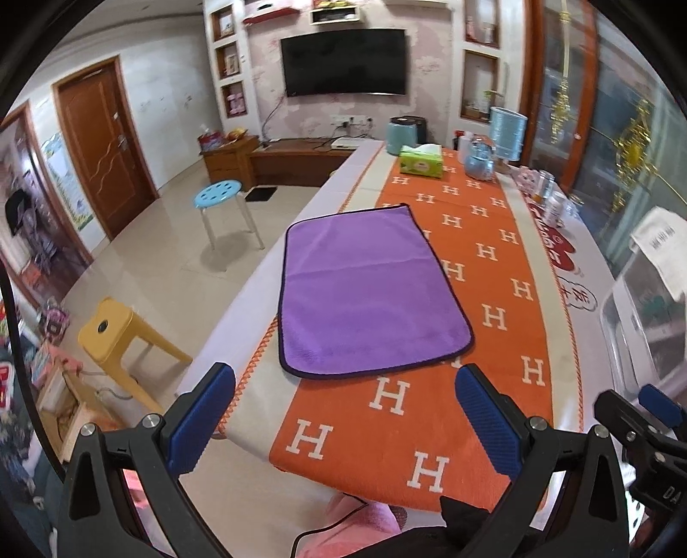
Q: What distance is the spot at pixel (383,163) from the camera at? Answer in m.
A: 0.821 metres
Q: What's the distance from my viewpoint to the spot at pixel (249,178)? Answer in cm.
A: 231.8 centimetres
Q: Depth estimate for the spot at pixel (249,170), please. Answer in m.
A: 2.287 metres
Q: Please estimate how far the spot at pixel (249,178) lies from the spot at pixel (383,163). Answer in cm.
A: 194.6 centimetres
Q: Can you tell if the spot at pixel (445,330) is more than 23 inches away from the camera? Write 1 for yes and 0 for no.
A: 0
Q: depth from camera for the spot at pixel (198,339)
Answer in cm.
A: 129.2 centimetres
